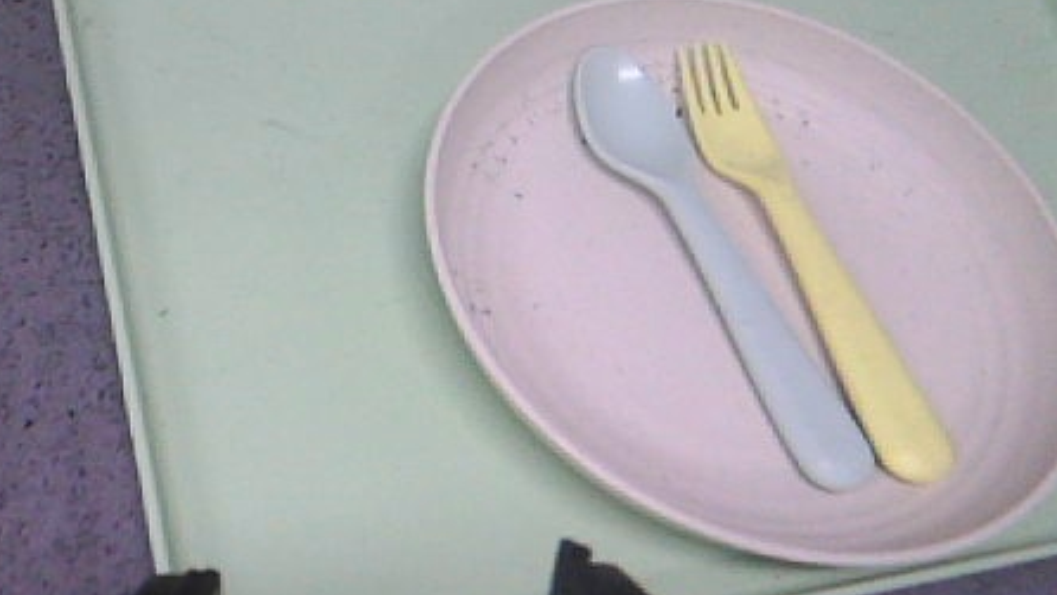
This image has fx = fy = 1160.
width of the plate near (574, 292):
194 mm.
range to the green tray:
371 mm.
